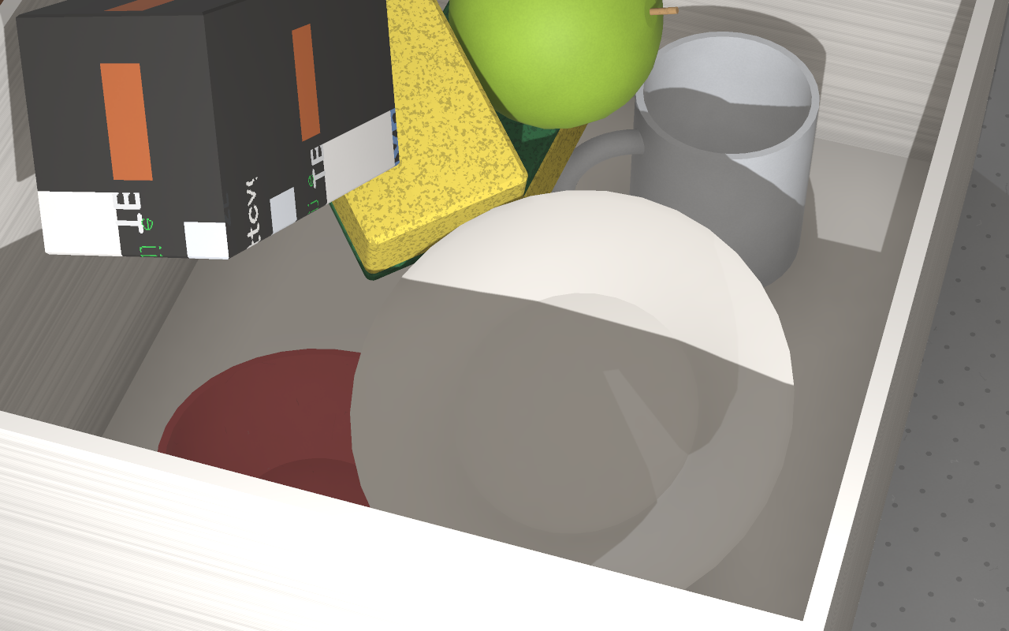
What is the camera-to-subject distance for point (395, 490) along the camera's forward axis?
79.4 centimetres

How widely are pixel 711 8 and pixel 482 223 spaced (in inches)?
8.11

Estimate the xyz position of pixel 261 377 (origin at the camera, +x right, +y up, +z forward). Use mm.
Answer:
(-89, -23, 852)

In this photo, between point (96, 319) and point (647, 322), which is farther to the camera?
point (96, 319)

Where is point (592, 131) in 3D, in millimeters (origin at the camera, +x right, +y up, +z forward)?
(38, 80, 1010)

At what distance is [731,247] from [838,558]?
0.336 metres

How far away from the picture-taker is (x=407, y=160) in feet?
2.636

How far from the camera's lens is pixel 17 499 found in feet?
2.146

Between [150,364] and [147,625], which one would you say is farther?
[150,364]

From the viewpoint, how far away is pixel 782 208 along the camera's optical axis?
0.919 m

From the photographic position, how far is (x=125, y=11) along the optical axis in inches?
26.87

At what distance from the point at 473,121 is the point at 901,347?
0.211 metres

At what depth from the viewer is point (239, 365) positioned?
2.782 ft

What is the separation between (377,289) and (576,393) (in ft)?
0.563

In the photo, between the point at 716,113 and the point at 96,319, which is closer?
the point at 96,319

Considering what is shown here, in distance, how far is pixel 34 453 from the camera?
633 millimetres

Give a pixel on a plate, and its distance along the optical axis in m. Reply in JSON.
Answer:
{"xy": [578, 387], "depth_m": 0.802}

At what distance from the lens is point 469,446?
80.4 cm
